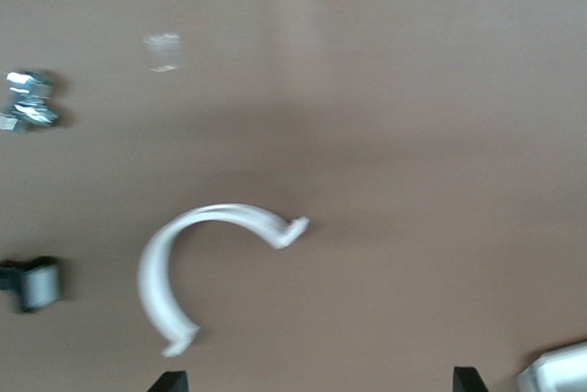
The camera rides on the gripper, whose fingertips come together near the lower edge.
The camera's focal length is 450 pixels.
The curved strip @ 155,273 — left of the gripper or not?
Yes.
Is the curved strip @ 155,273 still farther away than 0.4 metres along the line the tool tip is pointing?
No.
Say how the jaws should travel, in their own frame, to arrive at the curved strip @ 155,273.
0.183 metres to the left, 0.026 metres down, 0.272 metres forward.
